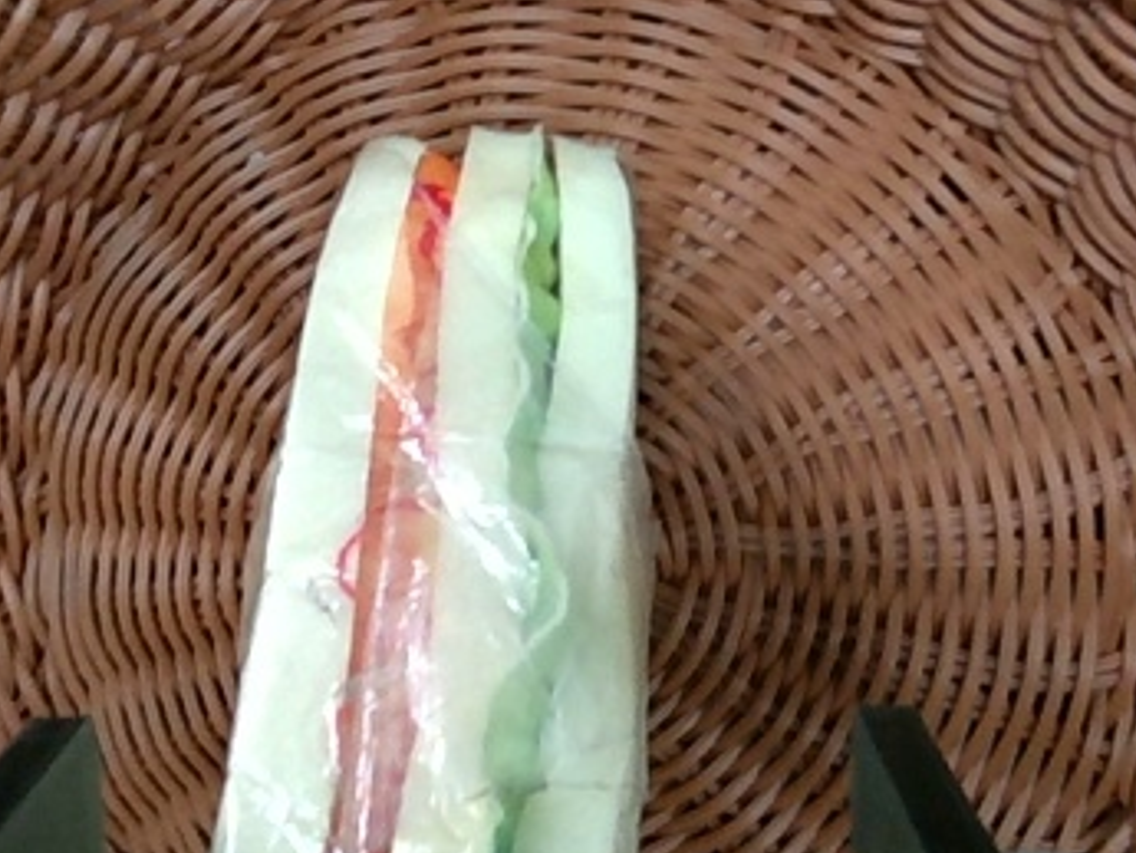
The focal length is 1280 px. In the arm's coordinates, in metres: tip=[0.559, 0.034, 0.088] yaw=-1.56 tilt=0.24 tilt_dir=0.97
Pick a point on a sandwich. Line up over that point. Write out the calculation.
Sandwich: at (449, 545)
Going straight down, the gripper lands at: (468, 671)
Error right in the image: about -0.004 m
Error up in the image: about 0.015 m
Image right, in the arm's axes = (cos(yaw), sin(yaw)) = (cos(-1.56), sin(-1.56)) = (0.011, -1.000)
Image up, in the arm's axes = (-sin(yaw), cos(yaw)) = (1.000, 0.011)
Move = error right * image right + error up * image up = -0.004 * (0.011, -1.000) + 0.015 * (1.000, 0.011) = (0.015, 0.004) m
New position = tip + move = (0.559, 0.034) + (0.015, 0.004) = (0.574, 0.038) m
Length of the move = sqrt(0.015^2 + 0.004^2) = 0.016 m
Lined up before moving (within 0.02 m)? 0.016 < 0.02, so yes
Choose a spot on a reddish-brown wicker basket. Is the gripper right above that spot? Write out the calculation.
Reddish-brown wicker basket: at (1048, 281)
Going straight down, the gripper lands at: (468, 671)
Error right in the image: about 0.085 m
Error up in the image: about 0.046 m
Image right, in the arm's axes = (cos(yaw), sin(yaw)) = (cos(-1.56), sin(-1.56)) = (0.011, -1.000)
Image up, in the arm's axes = (-sin(yaw), cos(yaw)) = (1.000, 0.011)
Move = error right * image right + error up * image up = 0.085 * (0.011, -1.000) + 0.046 * (1.000, 0.011) = (0.047, -0.084) m
New position = tip + move = (0.559, 0.034) + (0.047, -0.084) = (0.606, -0.050) m
Length of the move = sqrt(0.047^2 + (-0.084)^2) = 0.096 m
Lined up (within 0.02 m)? 0.096 >= 0.02, so no
